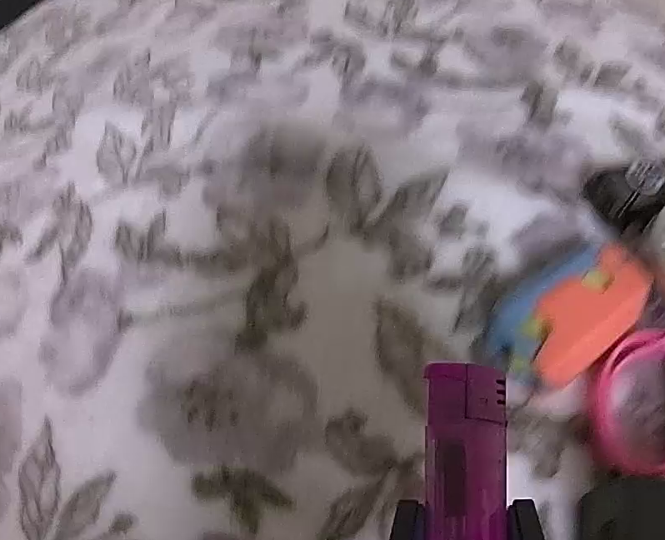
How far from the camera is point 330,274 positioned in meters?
0.22

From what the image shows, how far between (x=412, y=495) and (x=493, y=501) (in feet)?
0.22

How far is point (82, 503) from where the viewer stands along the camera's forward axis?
17.3cm

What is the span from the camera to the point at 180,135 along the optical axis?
282 mm

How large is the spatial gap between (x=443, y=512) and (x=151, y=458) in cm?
12.5

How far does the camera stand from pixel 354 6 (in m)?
0.36

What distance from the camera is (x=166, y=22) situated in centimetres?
37.6

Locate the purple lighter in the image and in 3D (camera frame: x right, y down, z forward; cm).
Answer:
(464, 505), at (2.8, 5.2, 10.2)

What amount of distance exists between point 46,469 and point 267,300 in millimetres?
121

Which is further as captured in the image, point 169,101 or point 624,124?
point 169,101

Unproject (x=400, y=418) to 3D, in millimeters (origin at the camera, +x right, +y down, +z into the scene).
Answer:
(24, 54, 179)

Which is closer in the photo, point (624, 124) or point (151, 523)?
point (151, 523)

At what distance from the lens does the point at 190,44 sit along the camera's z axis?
0.35 meters

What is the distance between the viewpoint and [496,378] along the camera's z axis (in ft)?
0.39

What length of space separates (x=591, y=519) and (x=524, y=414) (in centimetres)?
4.8

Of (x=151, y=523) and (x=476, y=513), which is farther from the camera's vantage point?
(x=151, y=523)

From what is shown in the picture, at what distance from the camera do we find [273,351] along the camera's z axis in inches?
7.87

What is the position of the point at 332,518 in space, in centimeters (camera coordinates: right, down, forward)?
(-0.3, 8.4, 16.1)
